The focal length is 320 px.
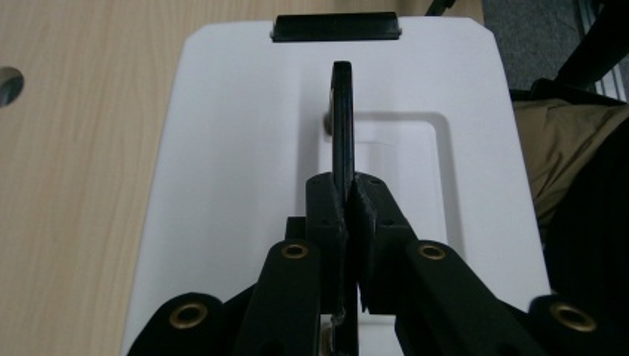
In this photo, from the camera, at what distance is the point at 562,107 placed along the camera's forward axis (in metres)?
0.403

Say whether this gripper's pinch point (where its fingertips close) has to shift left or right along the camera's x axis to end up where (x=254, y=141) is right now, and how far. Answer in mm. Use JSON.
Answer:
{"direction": "left", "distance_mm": 45}

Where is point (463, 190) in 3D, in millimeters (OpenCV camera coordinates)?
(81, 7, 175)

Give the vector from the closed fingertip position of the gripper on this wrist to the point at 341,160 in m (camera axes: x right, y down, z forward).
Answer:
(0.000, -0.014, 0.000)

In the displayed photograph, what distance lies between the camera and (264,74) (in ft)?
0.651

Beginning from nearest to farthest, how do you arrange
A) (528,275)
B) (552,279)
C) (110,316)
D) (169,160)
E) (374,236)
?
1. (374,236)
2. (528,275)
3. (169,160)
4. (110,316)
5. (552,279)

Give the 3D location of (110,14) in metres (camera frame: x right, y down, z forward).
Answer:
(-0.236, -0.190, 0.369)

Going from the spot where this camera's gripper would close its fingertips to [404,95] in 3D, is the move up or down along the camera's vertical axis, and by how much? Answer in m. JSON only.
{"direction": "up", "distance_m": 0.057}

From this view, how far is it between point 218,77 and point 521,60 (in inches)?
44.64

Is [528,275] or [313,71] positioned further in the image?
[313,71]

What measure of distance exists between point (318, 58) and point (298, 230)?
14.2cm

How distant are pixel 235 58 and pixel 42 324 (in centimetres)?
29.4

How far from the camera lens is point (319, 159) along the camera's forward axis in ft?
0.602

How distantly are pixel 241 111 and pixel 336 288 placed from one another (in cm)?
13.9

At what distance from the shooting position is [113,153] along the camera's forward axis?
1.062 feet

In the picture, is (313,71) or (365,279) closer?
(365,279)

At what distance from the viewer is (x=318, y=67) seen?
0.653 feet

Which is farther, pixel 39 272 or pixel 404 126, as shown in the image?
pixel 39 272

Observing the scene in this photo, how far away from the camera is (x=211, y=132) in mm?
189

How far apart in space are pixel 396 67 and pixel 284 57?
0.230ft

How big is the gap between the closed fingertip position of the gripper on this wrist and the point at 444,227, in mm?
90

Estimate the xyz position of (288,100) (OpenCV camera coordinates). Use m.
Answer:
(-0.016, -0.047, 0.194)

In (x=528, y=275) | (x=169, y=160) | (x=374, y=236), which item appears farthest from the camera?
(x=169, y=160)

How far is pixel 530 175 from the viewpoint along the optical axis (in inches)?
15.14

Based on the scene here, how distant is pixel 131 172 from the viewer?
0.317m

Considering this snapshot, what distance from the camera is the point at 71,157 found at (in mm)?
325

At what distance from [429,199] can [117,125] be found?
315 mm
